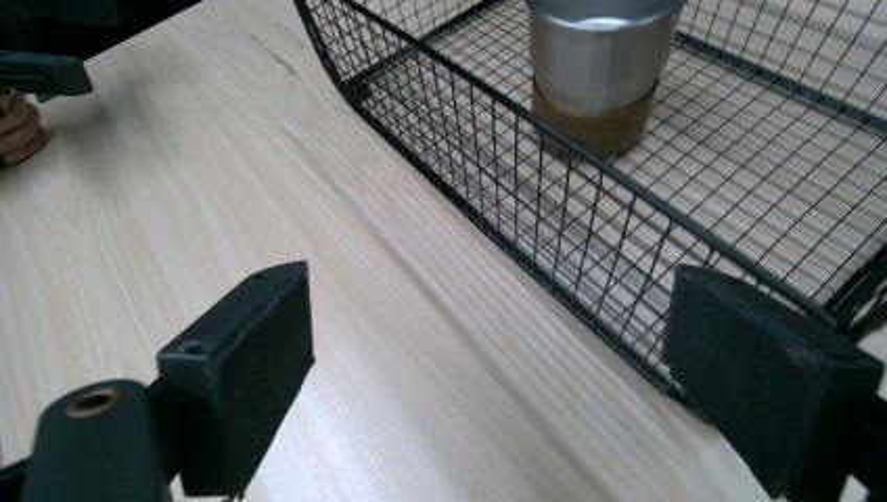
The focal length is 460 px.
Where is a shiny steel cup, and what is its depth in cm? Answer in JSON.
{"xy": [599, 38], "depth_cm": 20.1}
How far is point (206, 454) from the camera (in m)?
0.064
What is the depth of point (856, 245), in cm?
22.1
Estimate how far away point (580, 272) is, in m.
0.227
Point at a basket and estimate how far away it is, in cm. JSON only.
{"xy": [743, 193], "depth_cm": 24.6}
